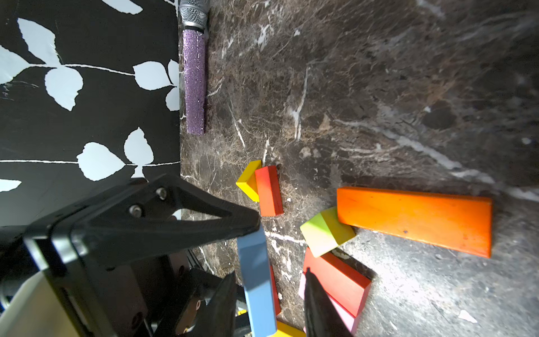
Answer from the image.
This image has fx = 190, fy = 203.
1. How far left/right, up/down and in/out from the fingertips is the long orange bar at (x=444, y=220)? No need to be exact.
Right by 106 mm, up by 13 mm, forward by 28 mm.
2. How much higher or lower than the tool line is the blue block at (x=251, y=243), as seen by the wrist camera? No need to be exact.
Up by 15 mm.
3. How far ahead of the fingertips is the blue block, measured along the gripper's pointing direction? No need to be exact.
8 mm.
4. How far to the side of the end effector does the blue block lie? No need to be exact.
Left by 8 mm.
